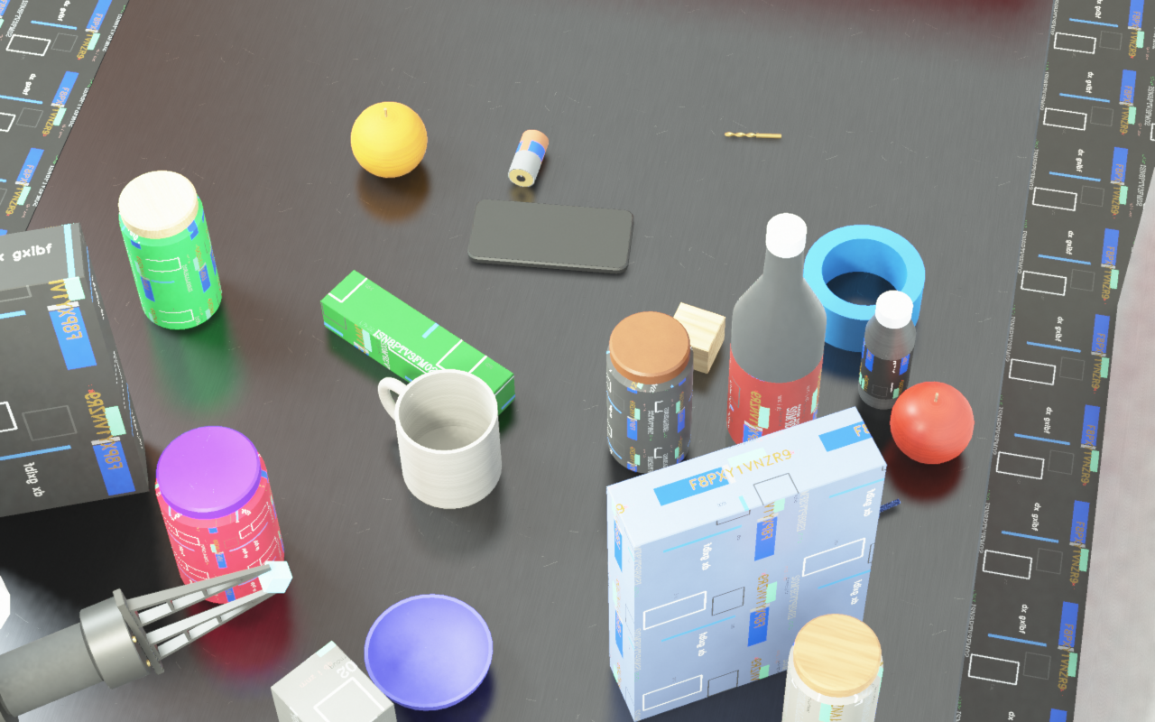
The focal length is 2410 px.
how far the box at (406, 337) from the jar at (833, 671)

0.53 metres

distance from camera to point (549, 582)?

2.02 metres

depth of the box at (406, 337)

2.12 metres

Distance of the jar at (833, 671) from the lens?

1.81 metres

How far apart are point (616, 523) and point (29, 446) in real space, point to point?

0.54 metres

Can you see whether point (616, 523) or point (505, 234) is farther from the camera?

point (505, 234)

